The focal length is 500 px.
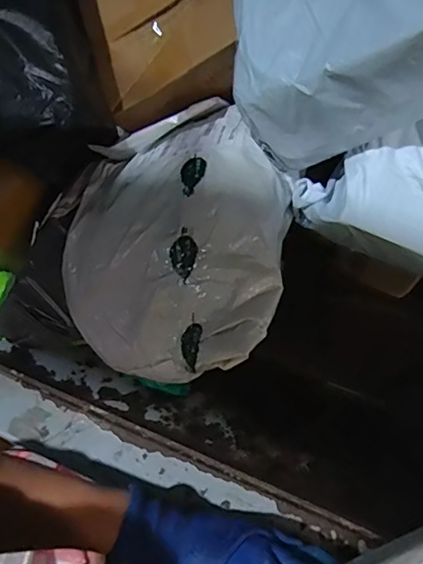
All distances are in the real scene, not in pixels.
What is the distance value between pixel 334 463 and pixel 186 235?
32.0 cm

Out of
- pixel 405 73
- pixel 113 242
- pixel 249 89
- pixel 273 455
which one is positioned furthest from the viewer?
pixel 273 455

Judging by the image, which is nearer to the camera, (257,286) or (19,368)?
(257,286)

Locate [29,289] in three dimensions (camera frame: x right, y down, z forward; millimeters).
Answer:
(-195, 8, 537)

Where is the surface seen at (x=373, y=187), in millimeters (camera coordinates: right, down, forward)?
(153, -89, 473)

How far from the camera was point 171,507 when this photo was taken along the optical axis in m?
0.434

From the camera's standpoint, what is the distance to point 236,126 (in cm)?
51.9

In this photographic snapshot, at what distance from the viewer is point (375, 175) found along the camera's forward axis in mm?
475

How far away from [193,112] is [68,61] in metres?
0.135

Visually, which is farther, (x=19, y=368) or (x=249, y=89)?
(x=19, y=368)

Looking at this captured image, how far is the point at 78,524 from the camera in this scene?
0.406 m

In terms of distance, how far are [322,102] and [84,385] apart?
0.401 meters

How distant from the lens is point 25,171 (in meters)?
0.605

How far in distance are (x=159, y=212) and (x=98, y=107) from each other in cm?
12.5

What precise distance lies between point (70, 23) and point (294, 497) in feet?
1.825

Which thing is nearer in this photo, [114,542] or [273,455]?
[114,542]

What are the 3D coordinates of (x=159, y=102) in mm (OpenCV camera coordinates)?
(-58, -201, 559)

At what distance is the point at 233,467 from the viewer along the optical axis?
21.33 inches

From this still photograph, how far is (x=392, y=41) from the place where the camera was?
0.369m

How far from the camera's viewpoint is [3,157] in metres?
0.562

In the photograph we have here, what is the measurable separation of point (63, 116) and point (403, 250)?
1.144ft

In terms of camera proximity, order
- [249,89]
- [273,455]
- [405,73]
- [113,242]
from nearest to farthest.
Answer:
[405,73] → [249,89] → [113,242] → [273,455]

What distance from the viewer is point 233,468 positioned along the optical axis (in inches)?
21.26
